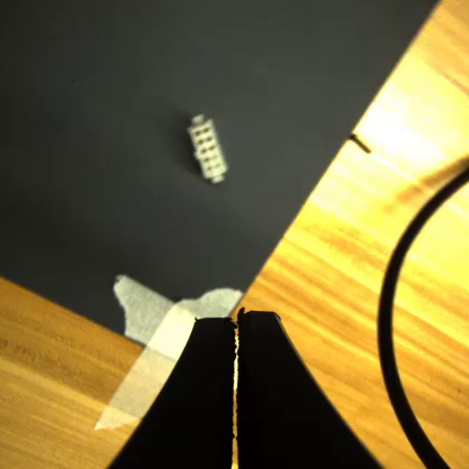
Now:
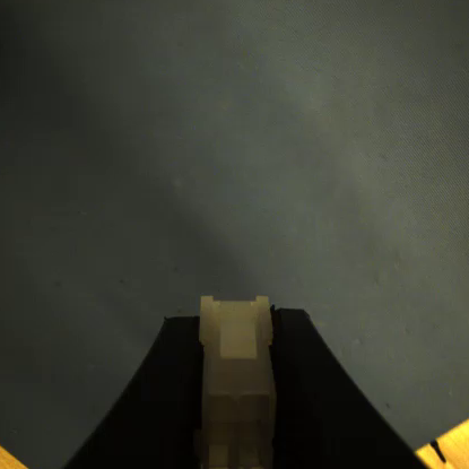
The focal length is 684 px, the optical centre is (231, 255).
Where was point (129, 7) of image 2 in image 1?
out of view
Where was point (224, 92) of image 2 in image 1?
out of view
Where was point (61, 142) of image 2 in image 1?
out of view
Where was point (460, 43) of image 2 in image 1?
out of view
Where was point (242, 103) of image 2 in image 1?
out of view
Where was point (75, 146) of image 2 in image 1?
out of view
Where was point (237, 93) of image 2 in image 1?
out of view
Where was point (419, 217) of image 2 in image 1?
out of view
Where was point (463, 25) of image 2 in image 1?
out of view
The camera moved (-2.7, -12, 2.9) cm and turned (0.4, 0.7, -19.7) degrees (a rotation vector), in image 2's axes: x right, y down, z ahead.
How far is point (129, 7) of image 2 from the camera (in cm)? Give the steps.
Match in image 1: out of view, so can't triangulate
Depth: about 20.0 cm
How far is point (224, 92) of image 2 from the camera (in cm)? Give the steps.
Match in image 1: out of view, so can't triangulate
Depth: about 20.9 cm
